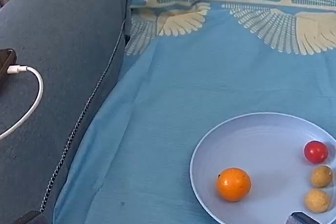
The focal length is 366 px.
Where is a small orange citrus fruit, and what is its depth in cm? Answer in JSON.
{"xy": [233, 184], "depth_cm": 38.5}
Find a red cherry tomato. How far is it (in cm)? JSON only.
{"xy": [315, 151], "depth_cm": 41.1}
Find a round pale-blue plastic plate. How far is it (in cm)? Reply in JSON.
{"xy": [214, 153], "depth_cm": 44.7}
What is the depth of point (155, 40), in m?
0.636
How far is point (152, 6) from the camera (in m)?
0.705
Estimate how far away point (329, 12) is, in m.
0.669
